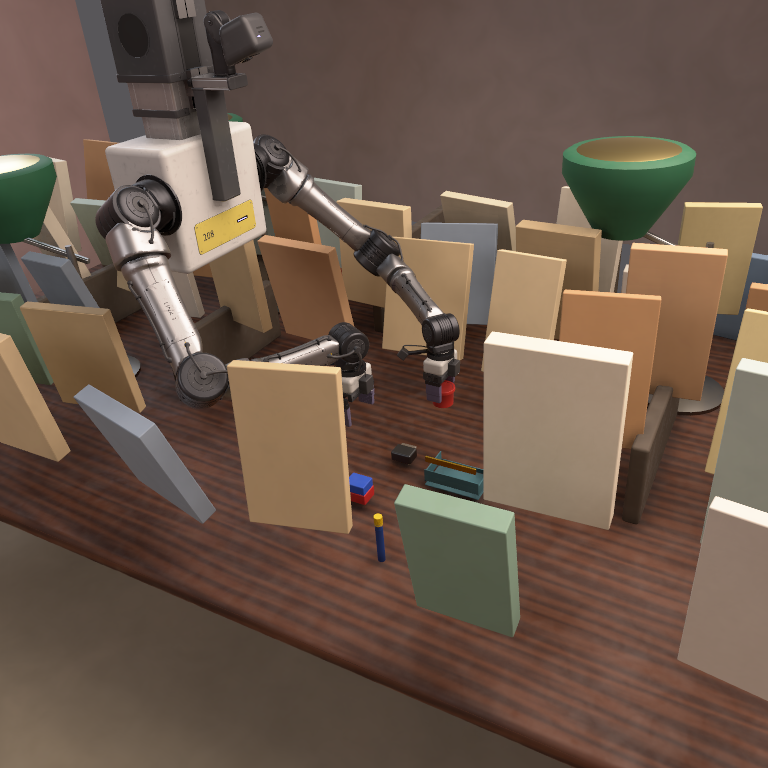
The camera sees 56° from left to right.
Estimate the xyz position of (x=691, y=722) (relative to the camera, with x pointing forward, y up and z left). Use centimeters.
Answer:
(128.0, -59.7, -54.3)

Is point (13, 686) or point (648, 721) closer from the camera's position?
point (648, 721)

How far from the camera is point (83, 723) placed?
2217mm

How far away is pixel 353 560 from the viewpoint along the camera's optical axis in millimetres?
1678

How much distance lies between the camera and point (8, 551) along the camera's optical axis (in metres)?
2.91

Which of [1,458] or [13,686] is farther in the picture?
[13,686]

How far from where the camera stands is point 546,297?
189.4 cm

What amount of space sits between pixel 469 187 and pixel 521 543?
4515 mm

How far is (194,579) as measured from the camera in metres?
1.66

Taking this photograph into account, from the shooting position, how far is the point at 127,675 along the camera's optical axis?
2359mm

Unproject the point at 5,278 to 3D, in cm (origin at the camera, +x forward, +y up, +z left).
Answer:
(250.8, 36.5, 130.8)

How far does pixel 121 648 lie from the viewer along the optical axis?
2455 millimetres

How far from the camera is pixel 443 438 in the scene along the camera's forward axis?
2074mm

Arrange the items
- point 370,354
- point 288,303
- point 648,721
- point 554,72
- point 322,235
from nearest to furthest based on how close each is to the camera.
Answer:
point 648,721
point 288,303
point 370,354
point 322,235
point 554,72

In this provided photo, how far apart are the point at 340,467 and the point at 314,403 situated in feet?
0.47

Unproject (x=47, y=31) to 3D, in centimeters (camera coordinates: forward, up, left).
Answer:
(434.9, 211.3, 201.7)

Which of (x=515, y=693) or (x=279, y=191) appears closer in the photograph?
(x=515, y=693)

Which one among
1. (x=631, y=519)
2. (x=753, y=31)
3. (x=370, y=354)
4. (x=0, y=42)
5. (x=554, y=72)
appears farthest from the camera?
(x=554, y=72)

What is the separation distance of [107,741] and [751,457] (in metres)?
1.96

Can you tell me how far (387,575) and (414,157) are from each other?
4801mm

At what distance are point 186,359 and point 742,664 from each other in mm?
1106

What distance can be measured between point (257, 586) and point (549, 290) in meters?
1.03

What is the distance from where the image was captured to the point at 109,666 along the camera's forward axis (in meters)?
2.39
